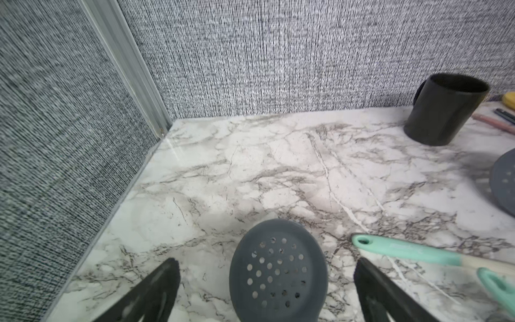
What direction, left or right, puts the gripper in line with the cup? right
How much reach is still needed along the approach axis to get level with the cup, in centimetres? about 23.2 centimetres
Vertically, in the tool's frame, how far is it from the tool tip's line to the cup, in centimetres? 5.1 centimetres up
